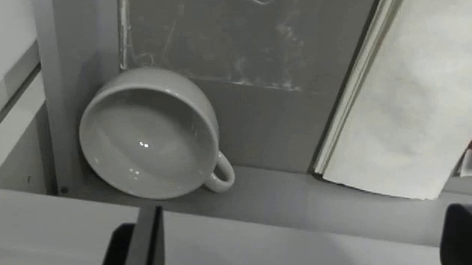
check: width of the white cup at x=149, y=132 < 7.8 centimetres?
Nope.
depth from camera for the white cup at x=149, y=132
Looks like 386 millimetres.
